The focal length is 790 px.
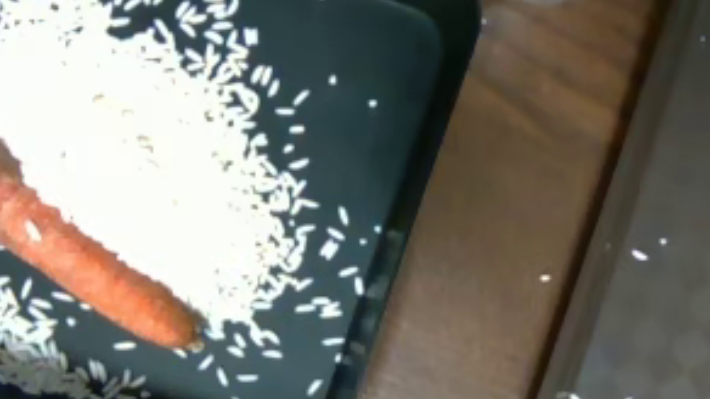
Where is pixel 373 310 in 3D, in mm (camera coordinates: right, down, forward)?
(7, 38, 279)

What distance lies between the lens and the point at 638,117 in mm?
284

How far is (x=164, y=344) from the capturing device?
27.4 centimetres

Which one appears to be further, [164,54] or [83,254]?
[164,54]

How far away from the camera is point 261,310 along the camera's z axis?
28.3 cm

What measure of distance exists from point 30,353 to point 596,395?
192mm

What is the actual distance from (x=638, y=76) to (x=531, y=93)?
0.139 feet

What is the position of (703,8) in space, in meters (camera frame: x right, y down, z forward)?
(0.134, -0.075, 0.288)

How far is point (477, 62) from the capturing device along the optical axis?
29.3 cm

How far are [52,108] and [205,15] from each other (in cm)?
5.9

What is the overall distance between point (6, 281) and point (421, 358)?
139 millimetres

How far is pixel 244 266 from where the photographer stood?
284mm

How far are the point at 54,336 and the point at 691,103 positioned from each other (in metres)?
0.238

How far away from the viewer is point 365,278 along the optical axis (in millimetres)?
283

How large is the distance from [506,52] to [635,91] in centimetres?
5.1

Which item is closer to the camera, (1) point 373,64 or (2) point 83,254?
(2) point 83,254

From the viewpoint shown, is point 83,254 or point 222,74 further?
point 222,74

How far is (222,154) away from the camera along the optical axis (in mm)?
289

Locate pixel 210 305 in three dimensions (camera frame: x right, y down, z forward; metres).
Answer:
(-0.047, 0.036, 0.283)

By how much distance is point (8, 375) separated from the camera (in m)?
0.285

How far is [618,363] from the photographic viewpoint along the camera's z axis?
274 millimetres
